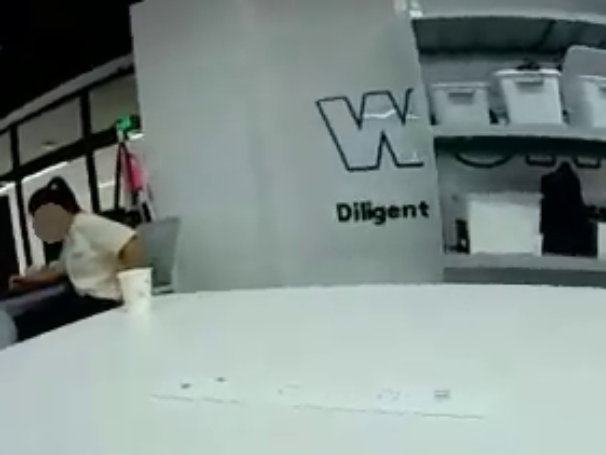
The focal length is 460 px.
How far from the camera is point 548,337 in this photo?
471 millimetres

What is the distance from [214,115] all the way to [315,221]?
87.5 cm

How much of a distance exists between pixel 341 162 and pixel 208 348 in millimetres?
2218

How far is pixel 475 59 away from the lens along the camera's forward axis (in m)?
2.284

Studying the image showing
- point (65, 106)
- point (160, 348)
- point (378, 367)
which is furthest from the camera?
point (65, 106)

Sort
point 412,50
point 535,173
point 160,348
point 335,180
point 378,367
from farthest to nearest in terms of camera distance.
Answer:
point 335,180
point 535,173
point 412,50
point 160,348
point 378,367

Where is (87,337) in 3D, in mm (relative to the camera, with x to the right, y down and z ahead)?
(-354, 170, 675)

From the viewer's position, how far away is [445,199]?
236.0 cm

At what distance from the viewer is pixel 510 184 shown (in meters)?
2.374

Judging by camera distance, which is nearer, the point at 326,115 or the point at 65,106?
the point at 326,115

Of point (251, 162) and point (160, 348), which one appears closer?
point (160, 348)

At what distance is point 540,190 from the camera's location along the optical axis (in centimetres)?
230.8

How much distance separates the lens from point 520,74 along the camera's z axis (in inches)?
68.33

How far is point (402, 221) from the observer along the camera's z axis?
2584 millimetres

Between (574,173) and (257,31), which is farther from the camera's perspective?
(257,31)

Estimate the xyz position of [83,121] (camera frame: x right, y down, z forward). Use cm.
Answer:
(-184.8, -104.2, 364.9)

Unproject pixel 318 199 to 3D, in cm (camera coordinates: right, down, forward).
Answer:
(9.1, -16.7, 270.0)

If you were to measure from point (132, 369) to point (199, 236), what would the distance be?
231.0 centimetres

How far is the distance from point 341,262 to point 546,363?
2303mm

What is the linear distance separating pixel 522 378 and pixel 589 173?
2.399 meters

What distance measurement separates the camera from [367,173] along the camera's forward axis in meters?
2.620

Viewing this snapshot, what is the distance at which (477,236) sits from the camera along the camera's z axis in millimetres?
2005

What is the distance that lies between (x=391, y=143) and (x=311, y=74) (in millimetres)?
622
